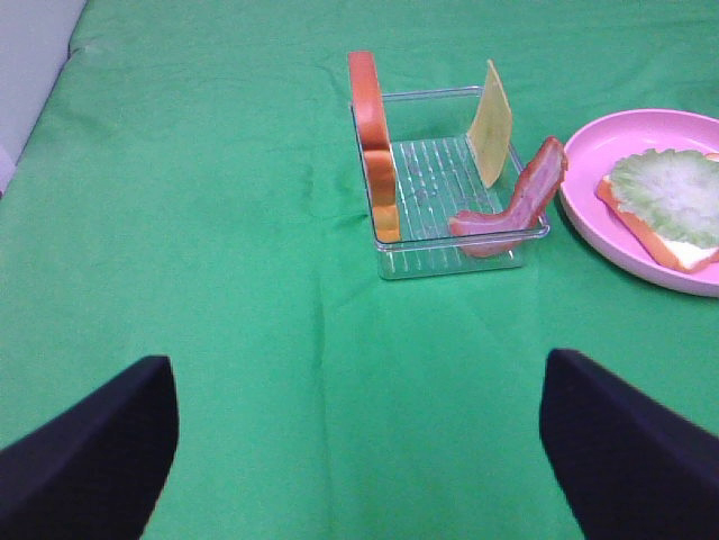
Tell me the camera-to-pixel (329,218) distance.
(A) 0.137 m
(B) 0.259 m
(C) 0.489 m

(C)

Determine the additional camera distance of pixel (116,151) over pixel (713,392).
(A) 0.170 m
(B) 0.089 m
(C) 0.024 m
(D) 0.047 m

(A)

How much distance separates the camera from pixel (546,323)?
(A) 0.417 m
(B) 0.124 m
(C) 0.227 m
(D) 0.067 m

(A)

